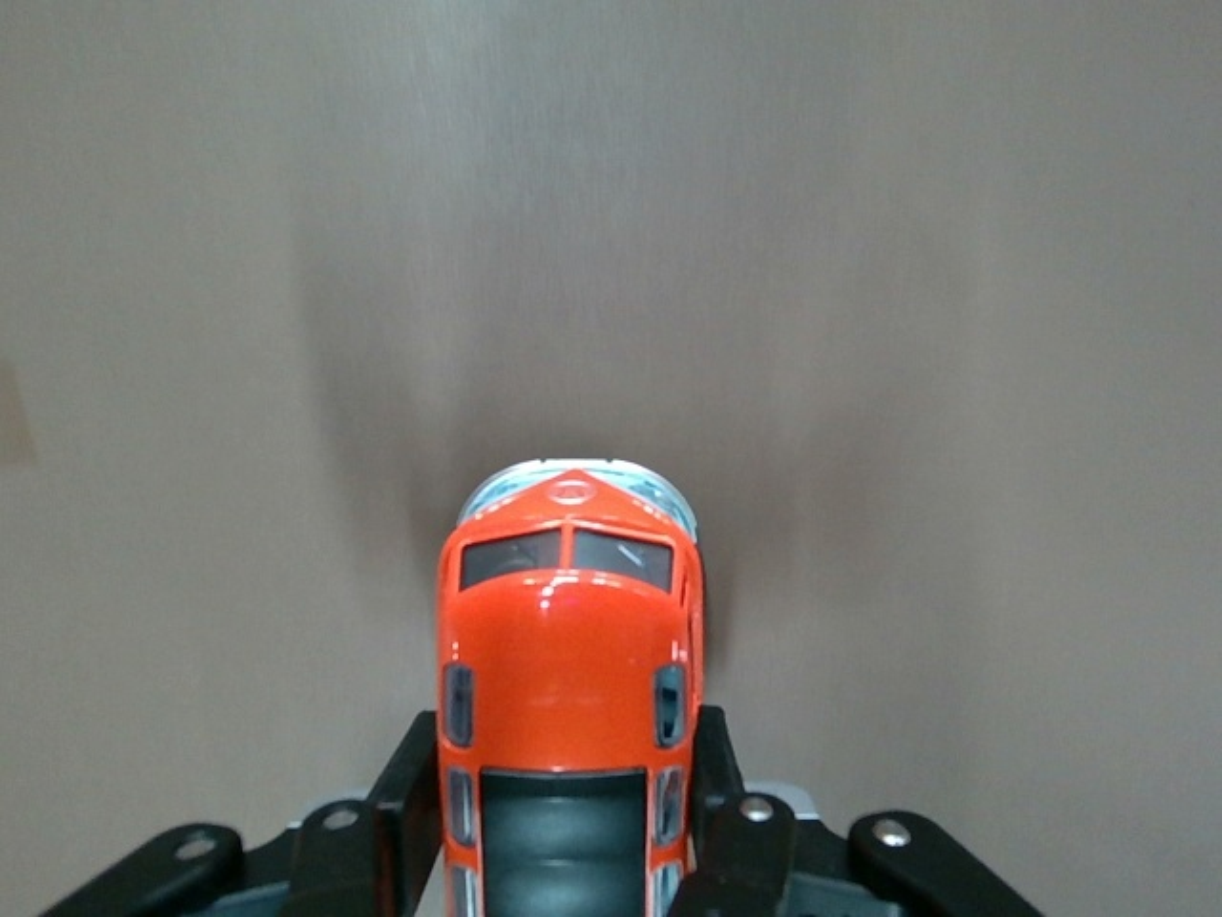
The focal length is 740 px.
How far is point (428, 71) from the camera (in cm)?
15.2
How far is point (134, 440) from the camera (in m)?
0.16
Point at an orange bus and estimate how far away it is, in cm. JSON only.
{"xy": [569, 574], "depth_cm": 11.7}
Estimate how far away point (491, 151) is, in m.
0.15
